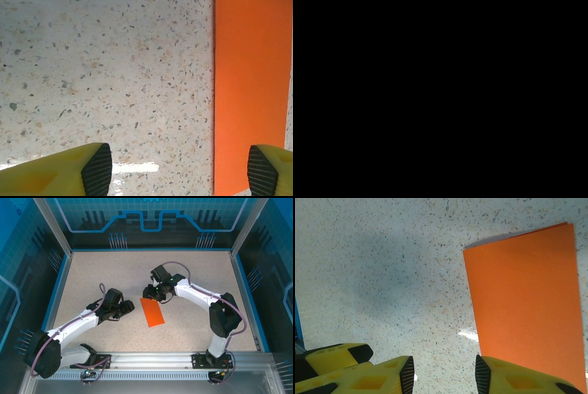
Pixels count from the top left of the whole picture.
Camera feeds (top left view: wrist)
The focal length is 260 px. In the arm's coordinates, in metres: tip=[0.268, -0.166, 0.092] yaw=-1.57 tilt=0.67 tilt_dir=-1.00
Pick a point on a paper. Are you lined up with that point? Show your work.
Paper: pixel (253, 74)
Spot straight below the gripper: (106, 100)
Offset right in the picture ≈ 0.129 m
Offset up in the picture ≈ 0.004 m
Picture right, in the arm's axes = (cos(yaw), sin(yaw)) = (cos(-1.57), sin(-1.57)) = (0.001, -1.000)
Picture up, in the arm's axes = (-sin(yaw), cos(yaw)) = (1.000, 0.001)
Move = offset right × picture right + offset up × picture up = 0.129 × (0.001, -1.000) + 0.004 × (1.000, 0.001) = (0.004, -0.129) m
New position = tip + move = (0.268, -0.166) + (0.004, -0.129) = (0.272, -0.295) m
Length of the move = √(0.004² + (-0.129)²) = 0.129 m
Lined up (within 0.02 m)? 0.129 ≥ 0.02, so no
